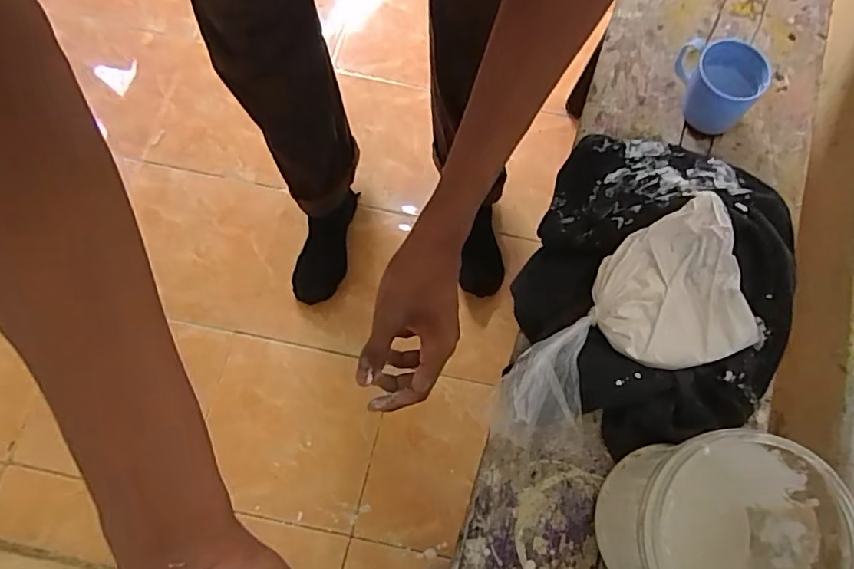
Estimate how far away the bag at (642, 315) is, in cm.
50.9
